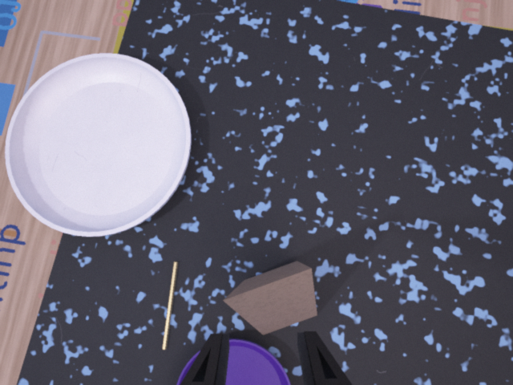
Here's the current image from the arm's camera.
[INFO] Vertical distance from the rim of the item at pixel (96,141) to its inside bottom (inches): 0.6
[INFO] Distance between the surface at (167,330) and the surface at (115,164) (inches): 5.0
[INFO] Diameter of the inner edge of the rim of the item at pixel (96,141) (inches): 5.1
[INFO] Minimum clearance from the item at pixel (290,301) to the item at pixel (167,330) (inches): 1.9
